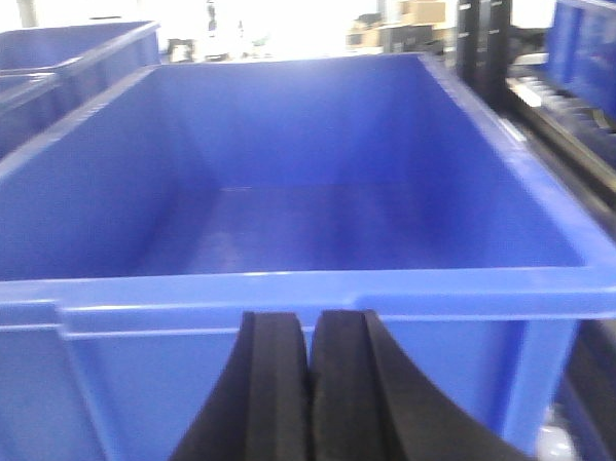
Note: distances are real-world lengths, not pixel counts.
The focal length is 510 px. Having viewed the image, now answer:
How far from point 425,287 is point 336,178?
0.466 meters

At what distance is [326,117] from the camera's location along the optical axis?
639 millimetres

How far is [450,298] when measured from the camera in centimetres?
21.1

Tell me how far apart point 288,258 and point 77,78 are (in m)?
0.402

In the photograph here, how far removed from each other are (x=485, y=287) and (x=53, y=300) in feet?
0.600

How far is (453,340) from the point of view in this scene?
232 millimetres

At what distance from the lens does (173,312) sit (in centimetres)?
21.7

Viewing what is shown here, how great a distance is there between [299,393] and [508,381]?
191 millimetres

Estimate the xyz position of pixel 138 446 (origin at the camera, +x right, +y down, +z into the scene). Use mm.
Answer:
(-93, 118, 286)

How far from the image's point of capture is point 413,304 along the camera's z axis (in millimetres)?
213

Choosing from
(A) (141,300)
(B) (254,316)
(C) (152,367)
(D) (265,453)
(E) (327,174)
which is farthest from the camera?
(E) (327,174)

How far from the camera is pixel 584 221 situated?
243mm

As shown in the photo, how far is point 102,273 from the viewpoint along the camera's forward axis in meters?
0.456

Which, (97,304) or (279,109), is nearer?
(97,304)

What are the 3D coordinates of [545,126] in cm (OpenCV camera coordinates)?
(38.0, -16.7, 81.3)

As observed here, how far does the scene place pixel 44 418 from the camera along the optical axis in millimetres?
273

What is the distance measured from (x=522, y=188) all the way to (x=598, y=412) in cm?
19.8

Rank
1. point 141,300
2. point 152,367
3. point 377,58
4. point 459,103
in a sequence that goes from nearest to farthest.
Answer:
point 141,300, point 152,367, point 459,103, point 377,58

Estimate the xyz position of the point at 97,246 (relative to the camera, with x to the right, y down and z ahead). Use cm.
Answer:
(-18.4, 1.4, 44.8)

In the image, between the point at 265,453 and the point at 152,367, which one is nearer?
the point at 265,453

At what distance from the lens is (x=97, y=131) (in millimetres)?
458

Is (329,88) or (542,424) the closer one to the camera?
(542,424)

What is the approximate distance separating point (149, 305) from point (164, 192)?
1.366 ft
